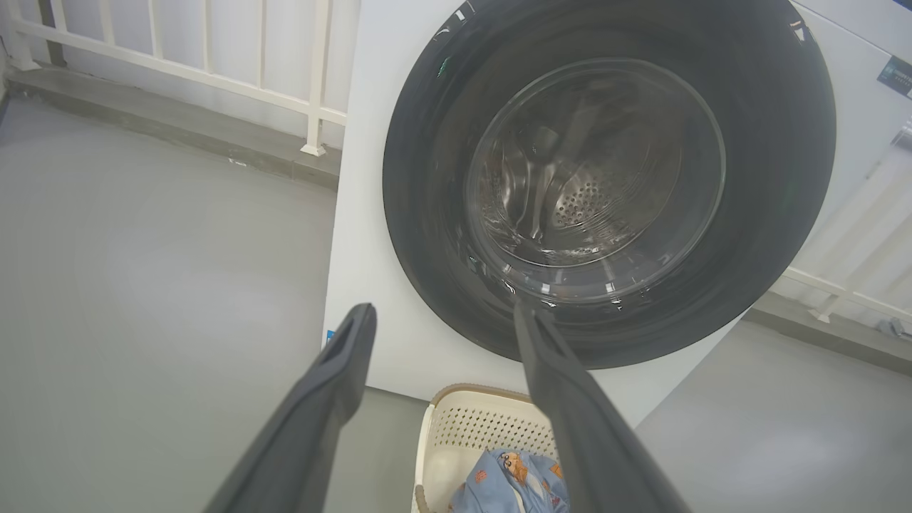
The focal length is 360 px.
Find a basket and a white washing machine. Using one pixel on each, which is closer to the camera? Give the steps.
Basket: at (479, 417), depth ≈ 57.6 cm
White washing machine: at (590, 140), depth ≈ 42.1 cm
Comparison: 42.1 < 57.6
Closer to the camera: white washing machine
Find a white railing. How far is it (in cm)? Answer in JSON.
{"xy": [100, 47], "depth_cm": 105.6}
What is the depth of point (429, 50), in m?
0.324
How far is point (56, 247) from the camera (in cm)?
68.8
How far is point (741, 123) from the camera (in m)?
0.346
